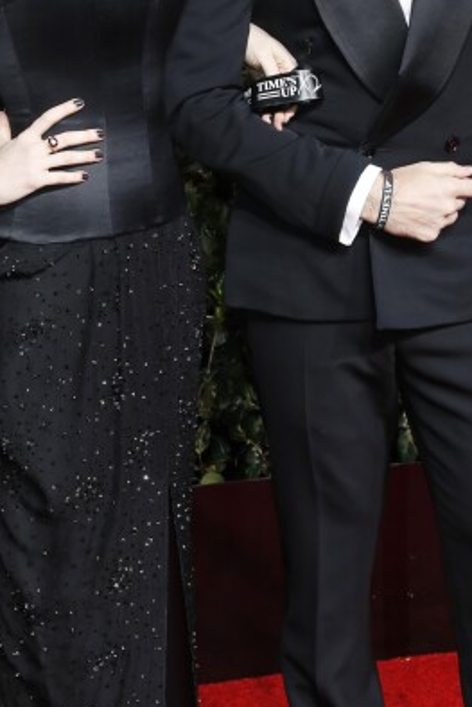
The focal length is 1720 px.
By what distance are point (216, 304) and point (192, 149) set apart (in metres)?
1.01

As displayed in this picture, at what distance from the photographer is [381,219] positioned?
2.55 m

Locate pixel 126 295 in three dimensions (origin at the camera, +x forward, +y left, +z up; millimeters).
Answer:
(2583, 164, 88)

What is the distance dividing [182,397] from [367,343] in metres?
0.30

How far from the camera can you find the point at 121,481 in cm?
265

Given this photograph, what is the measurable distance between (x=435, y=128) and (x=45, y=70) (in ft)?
1.95

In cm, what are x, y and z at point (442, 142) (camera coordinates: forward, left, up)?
(260, -31, 32)

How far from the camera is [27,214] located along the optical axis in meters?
2.52

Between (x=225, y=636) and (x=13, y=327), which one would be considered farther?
(x=225, y=636)

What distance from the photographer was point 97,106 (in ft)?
8.15

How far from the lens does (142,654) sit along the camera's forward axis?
8.85ft

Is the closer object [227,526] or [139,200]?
[139,200]

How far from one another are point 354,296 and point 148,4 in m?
0.55

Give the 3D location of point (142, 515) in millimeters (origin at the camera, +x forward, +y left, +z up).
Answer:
(2676, 144, -251)

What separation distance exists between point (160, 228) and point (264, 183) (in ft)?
0.57

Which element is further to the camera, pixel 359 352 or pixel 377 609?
pixel 377 609

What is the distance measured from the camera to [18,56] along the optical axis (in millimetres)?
2432

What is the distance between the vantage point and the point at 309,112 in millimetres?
2617

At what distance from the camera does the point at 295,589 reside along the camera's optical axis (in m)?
2.88

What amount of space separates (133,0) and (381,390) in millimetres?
748

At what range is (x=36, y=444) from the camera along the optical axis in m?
2.59
